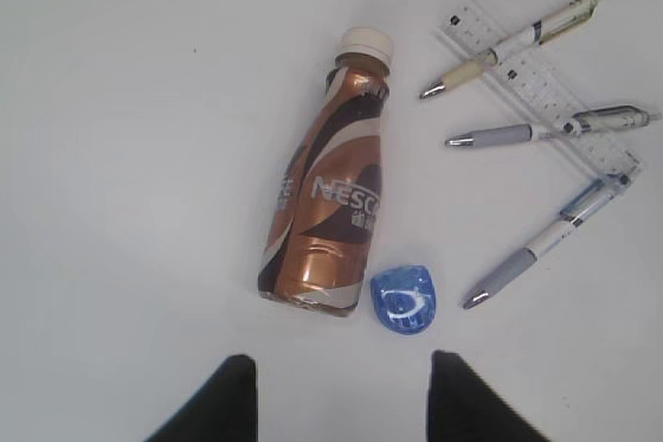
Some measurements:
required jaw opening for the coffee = 5.2 cm.
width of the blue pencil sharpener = 3.8 cm.
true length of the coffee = 16.4 cm.
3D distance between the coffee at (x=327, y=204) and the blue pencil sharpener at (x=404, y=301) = 8.2 cm.
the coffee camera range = 30.7 cm.
